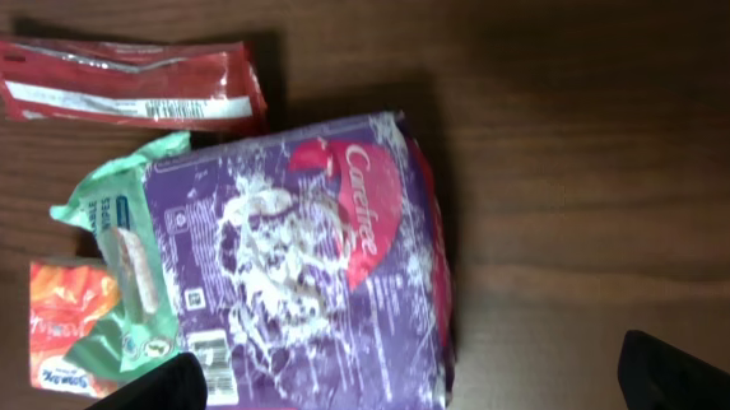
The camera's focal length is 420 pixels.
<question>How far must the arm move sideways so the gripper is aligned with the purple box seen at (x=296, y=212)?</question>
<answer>Left by 3.9 cm</answer>
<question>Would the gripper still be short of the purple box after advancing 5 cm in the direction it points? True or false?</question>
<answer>True</answer>
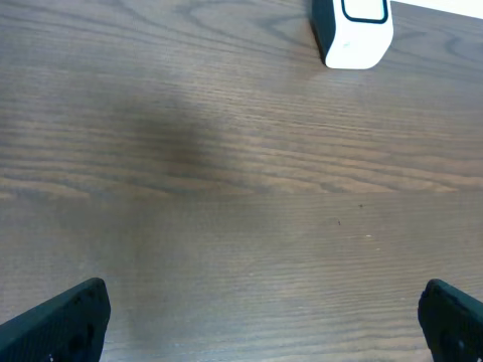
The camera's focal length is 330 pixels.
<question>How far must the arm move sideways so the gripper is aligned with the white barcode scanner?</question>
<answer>Right by 11.0 cm</answer>
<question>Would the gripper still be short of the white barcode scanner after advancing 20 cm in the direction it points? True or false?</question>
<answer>True</answer>
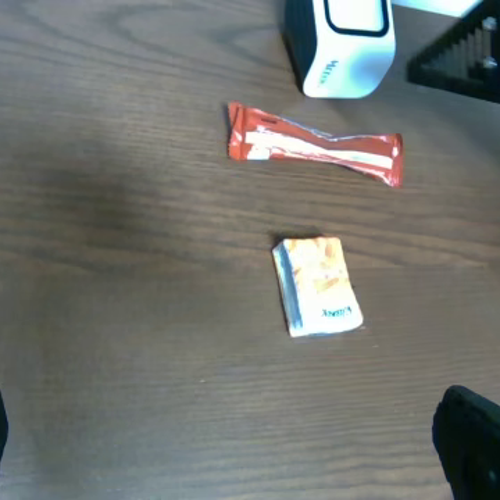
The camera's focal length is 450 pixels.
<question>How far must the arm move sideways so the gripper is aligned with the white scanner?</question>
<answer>Right by 10.5 cm</answer>
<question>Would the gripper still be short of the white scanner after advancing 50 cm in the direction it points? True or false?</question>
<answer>False</answer>
